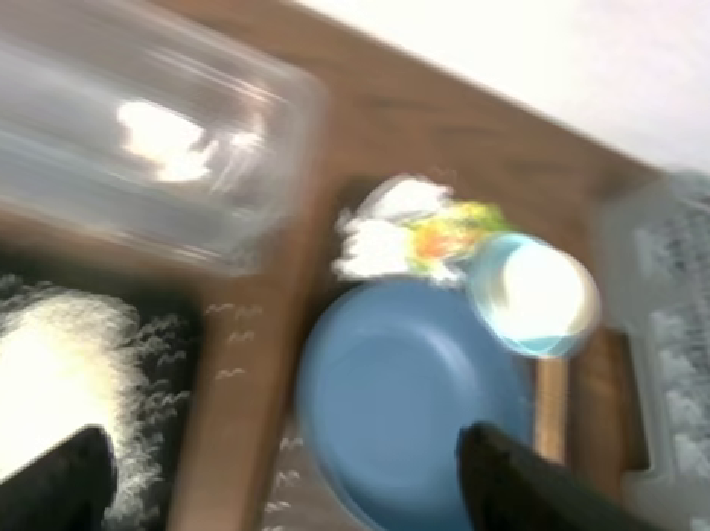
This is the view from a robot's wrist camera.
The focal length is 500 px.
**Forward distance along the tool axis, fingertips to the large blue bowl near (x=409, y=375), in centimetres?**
~28cm.

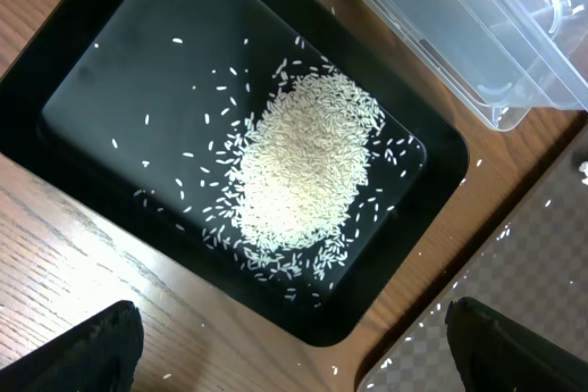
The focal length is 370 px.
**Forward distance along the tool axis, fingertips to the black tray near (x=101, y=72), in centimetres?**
~18cm.

